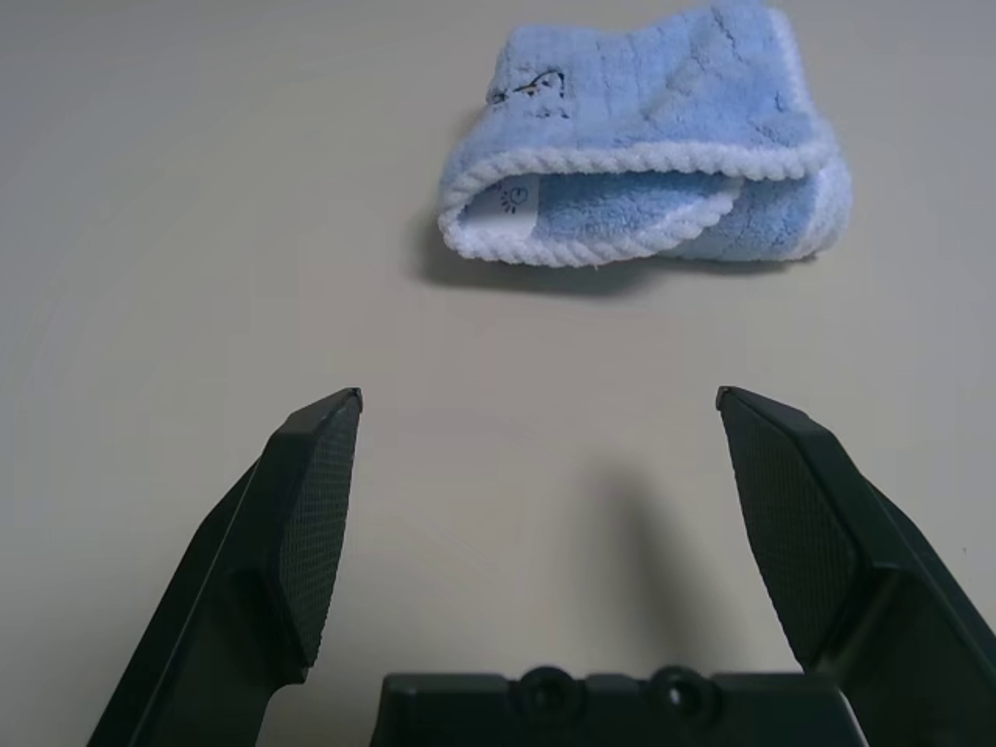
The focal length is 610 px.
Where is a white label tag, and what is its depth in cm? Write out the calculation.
Position in the image: (506, 209)
Edge pixels: (469, 206), (537, 206)
Size in pixels = 537 - 469 = 68 px
True size ≈ 2.1 cm
Distance = focal length × true size / size in pixels = 610 × 2.1 / 68 = 18.8 cm
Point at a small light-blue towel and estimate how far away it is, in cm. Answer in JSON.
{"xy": [673, 139], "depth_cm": 17.0}
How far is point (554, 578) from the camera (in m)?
0.147
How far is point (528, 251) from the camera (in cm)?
18.7
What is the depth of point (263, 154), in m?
0.264
